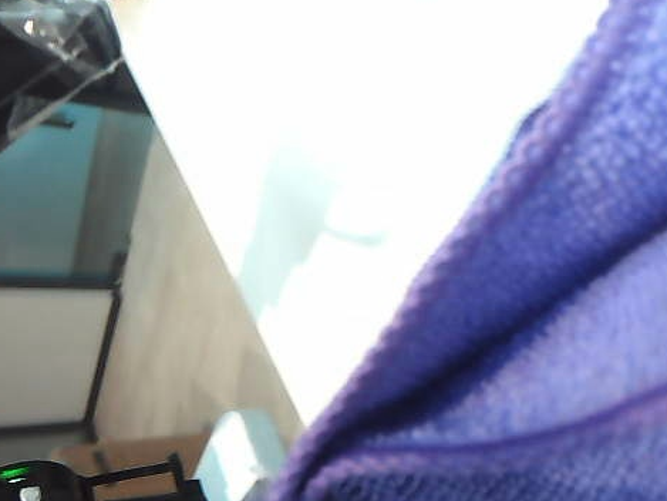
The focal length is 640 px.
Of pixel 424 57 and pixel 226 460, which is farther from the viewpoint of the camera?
pixel 226 460

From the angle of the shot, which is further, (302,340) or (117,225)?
(117,225)

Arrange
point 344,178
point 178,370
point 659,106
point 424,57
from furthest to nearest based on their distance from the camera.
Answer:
point 178,370 > point 344,178 > point 424,57 > point 659,106

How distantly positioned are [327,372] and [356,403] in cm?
20.7

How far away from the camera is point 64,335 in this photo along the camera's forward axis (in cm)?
375.7

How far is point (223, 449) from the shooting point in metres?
0.41

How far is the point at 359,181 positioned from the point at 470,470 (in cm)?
20.0

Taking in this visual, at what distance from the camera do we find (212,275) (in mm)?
2529

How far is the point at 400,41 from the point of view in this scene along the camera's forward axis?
0.875ft

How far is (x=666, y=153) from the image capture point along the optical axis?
101mm

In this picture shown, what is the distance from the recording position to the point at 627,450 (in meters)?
0.10

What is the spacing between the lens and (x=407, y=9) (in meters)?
0.26

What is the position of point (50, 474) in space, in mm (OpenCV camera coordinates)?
(-161, 128, 382)

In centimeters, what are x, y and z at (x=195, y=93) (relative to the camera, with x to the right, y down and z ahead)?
(-10.3, -11.8, 48.4)

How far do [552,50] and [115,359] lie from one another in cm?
382.7

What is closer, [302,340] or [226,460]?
[302,340]

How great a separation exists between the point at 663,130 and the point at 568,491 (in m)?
0.06

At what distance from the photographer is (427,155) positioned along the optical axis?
9.80 inches

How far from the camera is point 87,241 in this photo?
3593 millimetres

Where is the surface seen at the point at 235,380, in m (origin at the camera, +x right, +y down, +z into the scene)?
(-0.342, 0.454, 2.294)

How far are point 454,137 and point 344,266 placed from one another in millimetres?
87

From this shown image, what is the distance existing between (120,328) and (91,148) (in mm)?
1025

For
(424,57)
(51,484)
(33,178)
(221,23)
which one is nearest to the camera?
(424,57)
